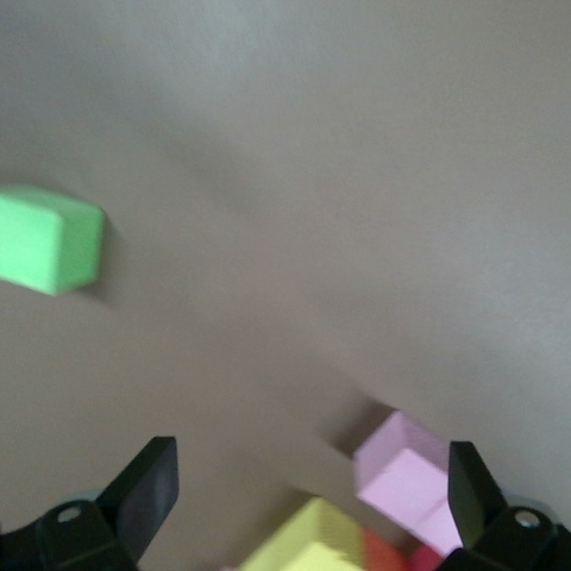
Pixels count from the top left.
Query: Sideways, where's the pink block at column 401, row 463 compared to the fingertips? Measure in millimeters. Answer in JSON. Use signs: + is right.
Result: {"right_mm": 58}
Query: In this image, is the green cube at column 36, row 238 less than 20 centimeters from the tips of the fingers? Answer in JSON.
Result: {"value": false}
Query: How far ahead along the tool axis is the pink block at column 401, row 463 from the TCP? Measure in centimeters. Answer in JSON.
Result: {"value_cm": 20.4}
